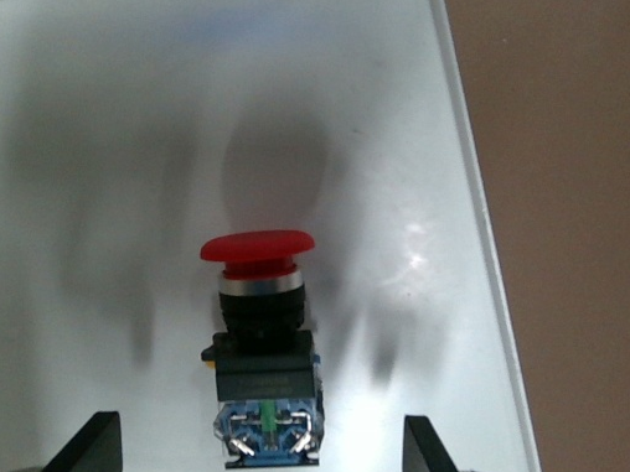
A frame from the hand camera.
[request] How long is a straight line from the fingertips to the button at column 261, row 338 in cm?
[reply] 3.1
